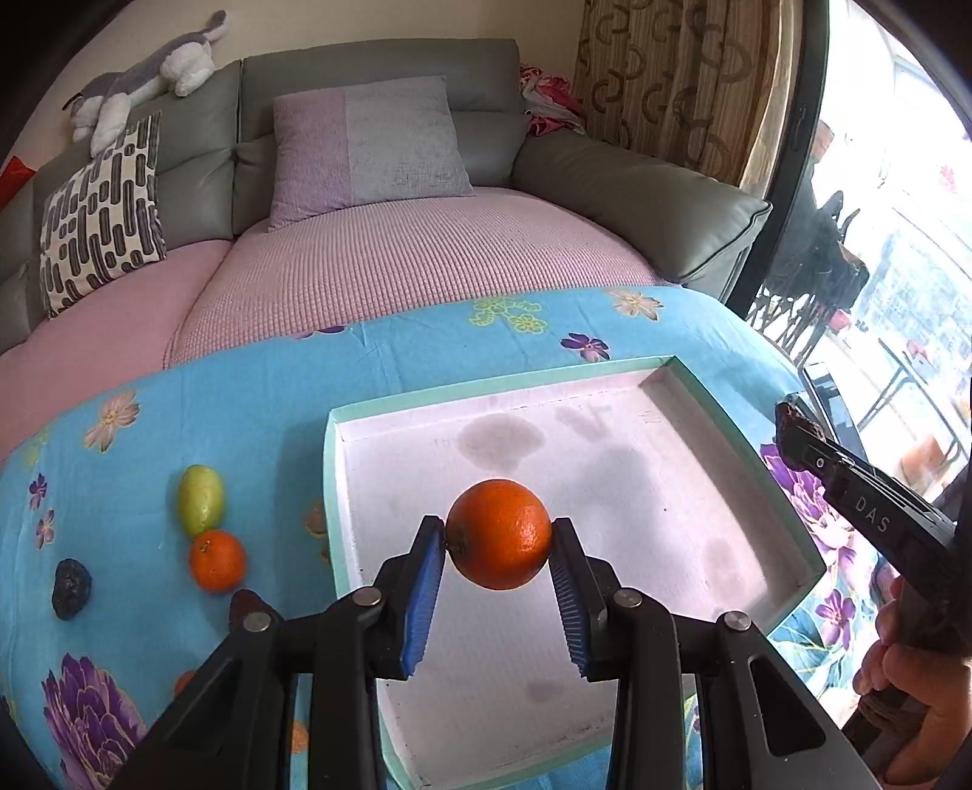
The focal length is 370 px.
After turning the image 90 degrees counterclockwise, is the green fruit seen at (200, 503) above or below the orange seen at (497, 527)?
Below
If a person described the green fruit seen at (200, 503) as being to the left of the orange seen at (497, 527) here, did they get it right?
Yes
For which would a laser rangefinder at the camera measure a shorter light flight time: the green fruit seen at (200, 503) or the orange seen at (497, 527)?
The orange
